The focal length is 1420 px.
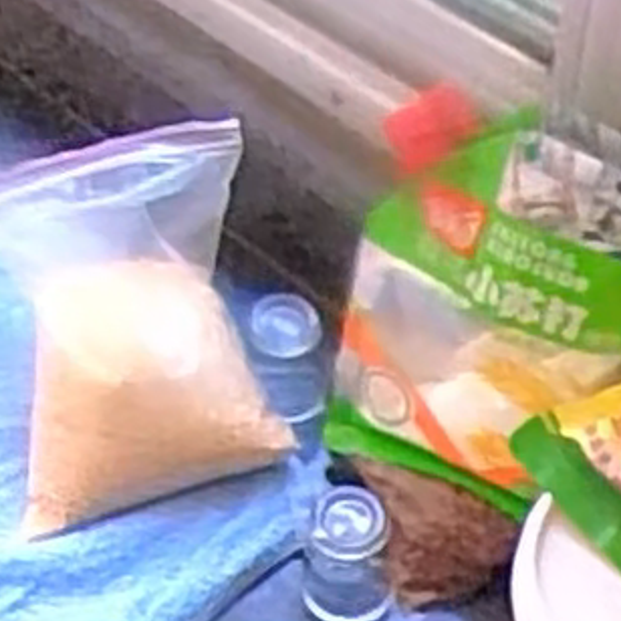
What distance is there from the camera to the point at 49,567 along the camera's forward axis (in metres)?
0.668

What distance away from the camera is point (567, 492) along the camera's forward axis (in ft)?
1.951

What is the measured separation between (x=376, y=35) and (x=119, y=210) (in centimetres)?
16.0

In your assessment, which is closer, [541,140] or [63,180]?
[541,140]

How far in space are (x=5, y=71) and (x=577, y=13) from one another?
414mm

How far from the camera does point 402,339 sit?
661 millimetres

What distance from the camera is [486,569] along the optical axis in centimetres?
65.6

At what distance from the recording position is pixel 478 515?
659 mm

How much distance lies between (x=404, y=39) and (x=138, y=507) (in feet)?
0.877

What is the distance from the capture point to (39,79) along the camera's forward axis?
2.869 feet

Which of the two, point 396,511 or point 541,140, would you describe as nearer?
point 541,140

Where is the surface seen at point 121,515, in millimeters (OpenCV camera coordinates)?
(-89, 96, 677)

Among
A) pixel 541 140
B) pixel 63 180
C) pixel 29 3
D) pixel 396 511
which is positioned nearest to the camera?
pixel 541 140

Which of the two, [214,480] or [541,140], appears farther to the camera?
[214,480]

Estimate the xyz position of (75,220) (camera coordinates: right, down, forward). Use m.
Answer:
(-0.120, -0.046, 0.725)

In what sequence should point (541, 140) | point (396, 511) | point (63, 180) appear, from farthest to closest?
point (63, 180) → point (396, 511) → point (541, 140)

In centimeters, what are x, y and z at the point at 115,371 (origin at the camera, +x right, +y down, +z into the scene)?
(-9.1, 2.8, 66.5)

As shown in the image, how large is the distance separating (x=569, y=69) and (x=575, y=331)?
127 millimetres

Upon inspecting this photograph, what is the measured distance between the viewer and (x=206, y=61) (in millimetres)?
786

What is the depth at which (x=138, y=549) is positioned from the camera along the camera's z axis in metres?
0.673

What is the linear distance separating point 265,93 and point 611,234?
0.834 ft

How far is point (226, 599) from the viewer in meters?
0.669

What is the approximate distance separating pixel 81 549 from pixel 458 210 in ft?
0.782
